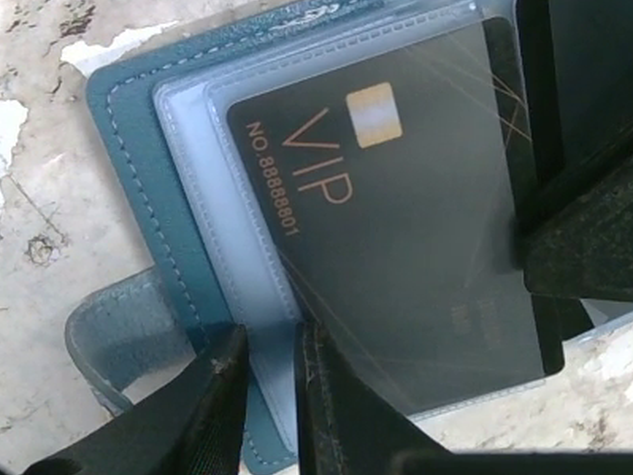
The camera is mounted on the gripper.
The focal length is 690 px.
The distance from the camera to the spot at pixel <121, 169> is 5.1 inches.
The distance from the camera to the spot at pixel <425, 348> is 6.3 inches.
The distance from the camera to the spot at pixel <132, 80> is 4.9 inches.
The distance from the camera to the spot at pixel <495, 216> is 6.0 inches.
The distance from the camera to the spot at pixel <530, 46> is 5.6 inches.
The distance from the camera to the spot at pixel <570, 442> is 7.9 inches.
